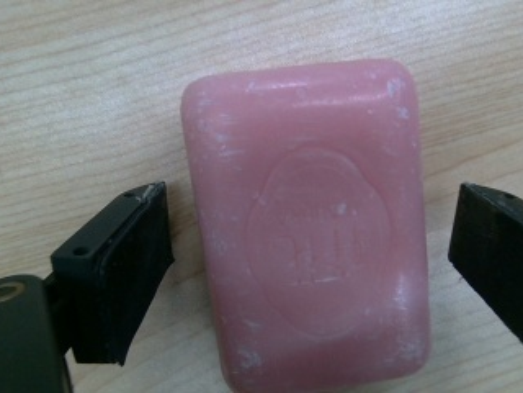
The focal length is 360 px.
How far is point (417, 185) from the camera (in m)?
0.080
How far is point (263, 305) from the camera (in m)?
0.079
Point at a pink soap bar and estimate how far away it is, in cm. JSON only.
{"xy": [301, 133], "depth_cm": 7.4}
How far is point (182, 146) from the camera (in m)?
0.101
